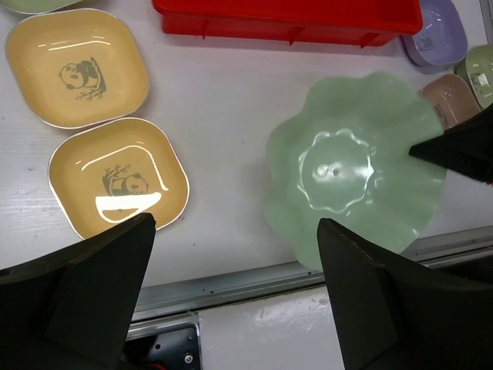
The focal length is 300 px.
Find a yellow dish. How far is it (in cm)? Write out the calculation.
Position in the image: (78, 67)
Edge pixels: (18, 83), (137, 49)
Span in pixels = √((137 - 18)² + (83 - 49)²) = 124 px
True span ≈ 14.5 cm
Distance from the camera = focal length × true span / span in pixels = 300 × 14.5 / 124 = 35.1 cm
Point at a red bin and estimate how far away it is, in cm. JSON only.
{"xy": [363, 23], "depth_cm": 45.1}
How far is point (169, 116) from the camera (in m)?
0.42
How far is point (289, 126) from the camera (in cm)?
33.5
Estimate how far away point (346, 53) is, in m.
0.53
